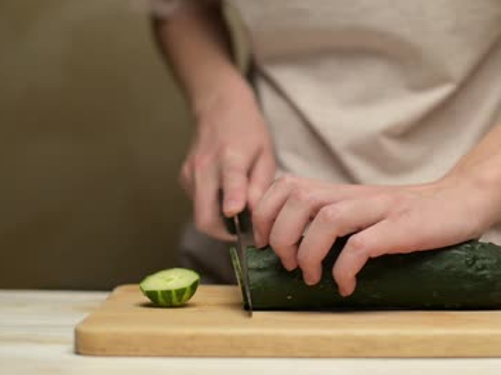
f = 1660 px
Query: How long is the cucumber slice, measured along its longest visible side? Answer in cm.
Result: approx. 4.2 cm
